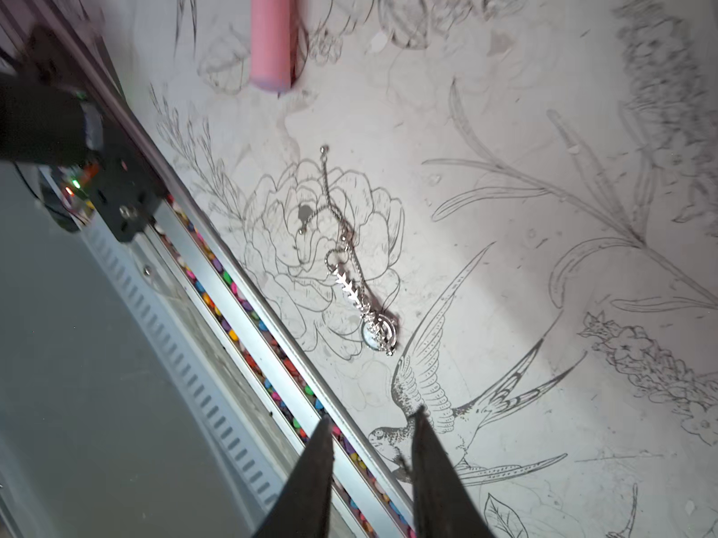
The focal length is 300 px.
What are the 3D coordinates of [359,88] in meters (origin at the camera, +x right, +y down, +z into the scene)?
(0.000, -0.111, 0.197)

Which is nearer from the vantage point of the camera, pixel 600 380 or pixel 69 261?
pixel 600 380

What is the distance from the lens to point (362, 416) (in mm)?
233

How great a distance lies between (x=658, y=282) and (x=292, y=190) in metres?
0.228

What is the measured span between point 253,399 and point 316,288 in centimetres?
11.2

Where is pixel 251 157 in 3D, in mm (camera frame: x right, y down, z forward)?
(-82, -80, 235)

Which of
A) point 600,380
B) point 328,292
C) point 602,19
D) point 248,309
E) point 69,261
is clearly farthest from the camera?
point 69,261

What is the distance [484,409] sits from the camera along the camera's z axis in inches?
7.80

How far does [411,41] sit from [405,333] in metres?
0.174

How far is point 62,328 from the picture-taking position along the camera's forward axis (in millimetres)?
352

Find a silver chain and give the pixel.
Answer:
[349,260]

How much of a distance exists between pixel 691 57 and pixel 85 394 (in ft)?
1.836

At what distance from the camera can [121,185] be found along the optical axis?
27.5 cm

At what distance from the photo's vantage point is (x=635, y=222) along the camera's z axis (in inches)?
6.08

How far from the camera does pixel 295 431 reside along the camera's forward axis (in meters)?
0.260

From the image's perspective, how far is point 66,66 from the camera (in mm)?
283

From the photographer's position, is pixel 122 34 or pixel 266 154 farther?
pixel 122 34

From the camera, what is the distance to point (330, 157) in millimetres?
212
